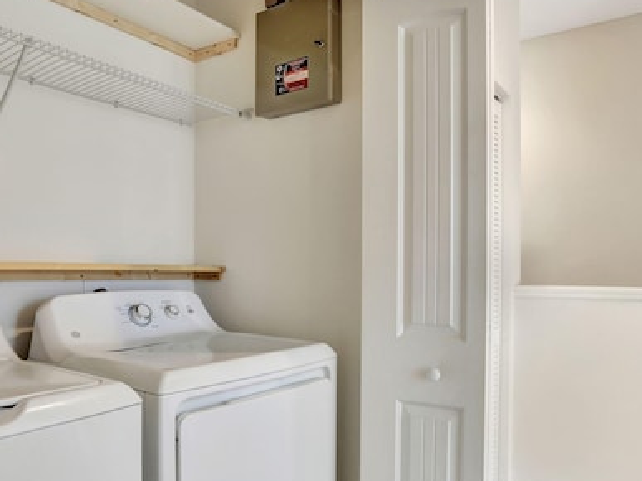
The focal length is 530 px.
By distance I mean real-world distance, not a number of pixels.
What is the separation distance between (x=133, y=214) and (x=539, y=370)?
2.07 meters

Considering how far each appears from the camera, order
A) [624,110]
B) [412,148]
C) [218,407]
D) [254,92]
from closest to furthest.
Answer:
[218,407]
[412,148]
[254,92]
[624,110]

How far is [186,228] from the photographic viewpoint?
2.27m

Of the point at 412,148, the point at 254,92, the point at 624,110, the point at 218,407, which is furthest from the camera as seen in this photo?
the point at 624,110

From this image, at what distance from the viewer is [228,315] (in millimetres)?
2154

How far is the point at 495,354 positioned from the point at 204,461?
1.76 meters

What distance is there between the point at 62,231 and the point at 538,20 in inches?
126

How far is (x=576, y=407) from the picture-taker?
2.54m

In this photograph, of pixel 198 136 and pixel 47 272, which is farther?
pixel 198 136

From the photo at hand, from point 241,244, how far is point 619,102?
9.07 ft

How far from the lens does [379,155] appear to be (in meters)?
1.62

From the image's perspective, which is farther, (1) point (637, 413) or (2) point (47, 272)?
(1) point (637, 413)

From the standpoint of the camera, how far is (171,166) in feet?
7.28

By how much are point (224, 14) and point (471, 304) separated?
1575 millimetres

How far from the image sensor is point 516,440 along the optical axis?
2707mm

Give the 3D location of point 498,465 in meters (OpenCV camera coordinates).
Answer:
(0.91, 1.15, 2.67)

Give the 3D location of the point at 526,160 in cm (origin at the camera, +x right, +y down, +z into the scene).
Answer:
(148, -58, 379)

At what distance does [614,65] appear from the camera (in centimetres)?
344

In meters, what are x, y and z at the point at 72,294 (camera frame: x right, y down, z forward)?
(-0.84, 0.18, 1.81)

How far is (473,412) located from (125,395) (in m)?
0.91

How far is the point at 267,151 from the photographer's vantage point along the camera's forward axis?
80.5 inches

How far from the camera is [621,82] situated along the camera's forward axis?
3.41 m

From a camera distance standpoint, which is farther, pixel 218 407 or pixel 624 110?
pixel 624 110
